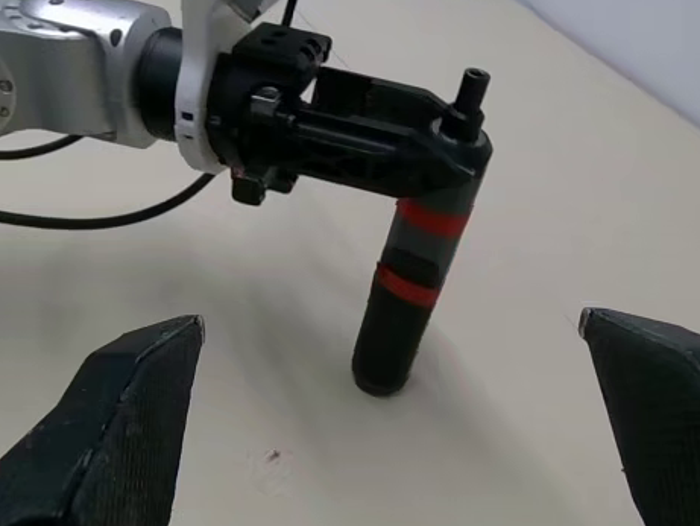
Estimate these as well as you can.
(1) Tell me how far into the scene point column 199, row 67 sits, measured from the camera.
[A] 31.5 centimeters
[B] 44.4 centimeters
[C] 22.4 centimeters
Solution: C
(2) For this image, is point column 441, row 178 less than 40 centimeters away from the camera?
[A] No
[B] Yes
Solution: B
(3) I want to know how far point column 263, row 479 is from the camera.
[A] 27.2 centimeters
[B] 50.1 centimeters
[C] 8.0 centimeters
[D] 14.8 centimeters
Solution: A
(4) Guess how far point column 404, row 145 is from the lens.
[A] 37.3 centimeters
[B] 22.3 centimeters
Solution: B
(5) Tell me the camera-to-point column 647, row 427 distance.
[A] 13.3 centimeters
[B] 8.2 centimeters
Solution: B
